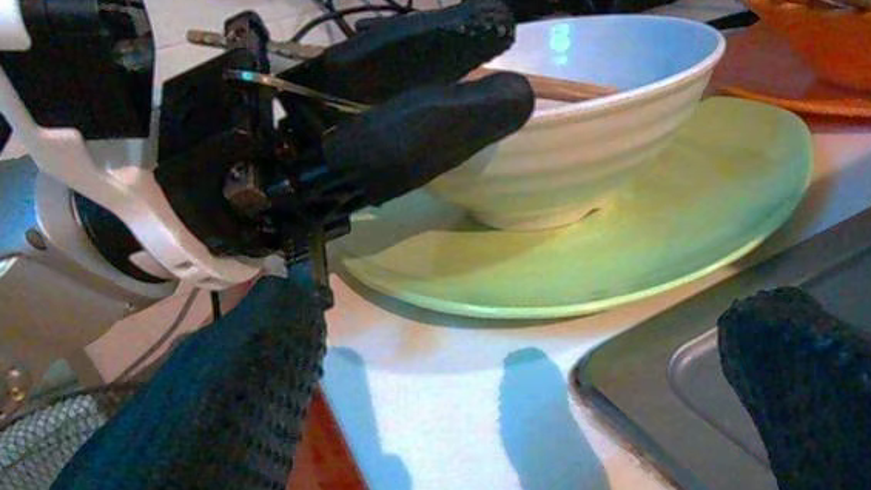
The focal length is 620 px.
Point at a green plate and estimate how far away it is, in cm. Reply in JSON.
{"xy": [731, 177], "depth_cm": 26.0}
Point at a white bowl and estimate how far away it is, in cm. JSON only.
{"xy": [540, 179], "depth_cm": 21.8}
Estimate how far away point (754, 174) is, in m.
0.256
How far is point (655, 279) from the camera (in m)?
0.206
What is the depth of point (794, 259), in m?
0.220
